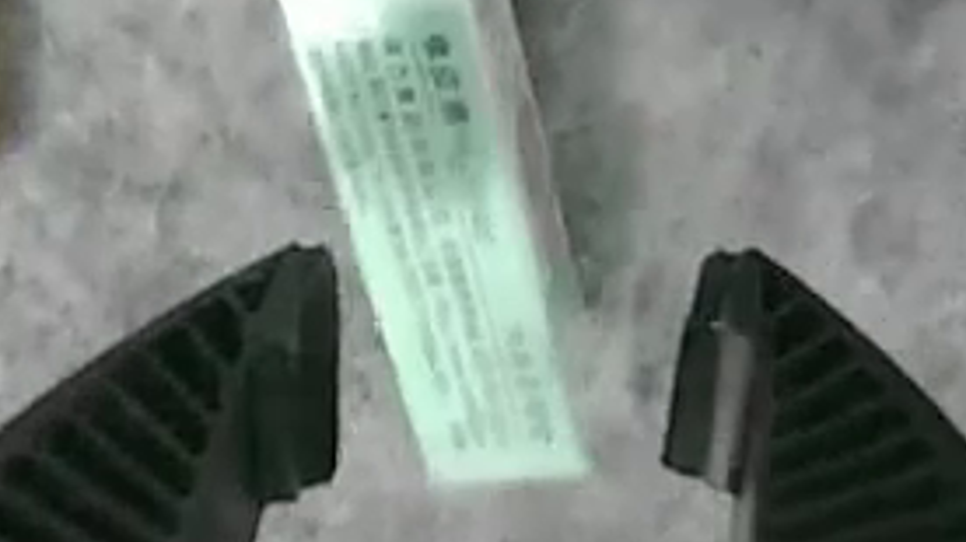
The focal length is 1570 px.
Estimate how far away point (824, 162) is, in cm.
15.2
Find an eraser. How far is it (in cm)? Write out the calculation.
Location: (432, 152)
Edge pixels: (337, 203), (543, 146)
Size in pixels = sqrt((543 - 337)^2 + (203 - 146)^2) = 214 px
True size: about 2.0 cm
Depth = focal length * true size / size in pixels = 1570 * 2.0 / 214 = 14.7 cm
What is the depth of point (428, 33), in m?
0.134
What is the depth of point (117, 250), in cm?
15.9
